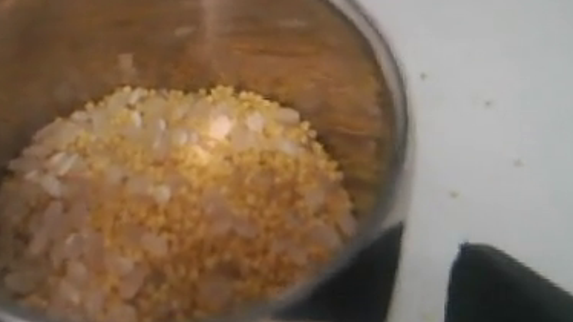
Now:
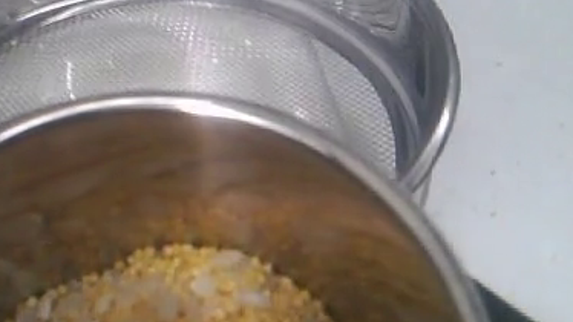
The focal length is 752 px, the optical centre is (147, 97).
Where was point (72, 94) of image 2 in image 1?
out of view
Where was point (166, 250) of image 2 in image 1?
moved
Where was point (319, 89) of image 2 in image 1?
out of view
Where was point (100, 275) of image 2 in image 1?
moved
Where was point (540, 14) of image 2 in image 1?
out of view
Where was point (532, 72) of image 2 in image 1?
out of view
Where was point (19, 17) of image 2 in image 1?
out of view
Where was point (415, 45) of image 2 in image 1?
out of view
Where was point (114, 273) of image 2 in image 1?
moved
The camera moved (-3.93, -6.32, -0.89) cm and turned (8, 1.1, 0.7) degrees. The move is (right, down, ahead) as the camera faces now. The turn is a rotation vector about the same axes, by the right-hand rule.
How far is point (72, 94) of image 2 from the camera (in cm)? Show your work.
In image 1: out of view, so can't triangulate
Depth by eye ≈ 31.0 cm
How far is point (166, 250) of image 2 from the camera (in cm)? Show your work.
In image 1: it moved, so can't triangulate
Depth by eye ≈ 11.1 cm
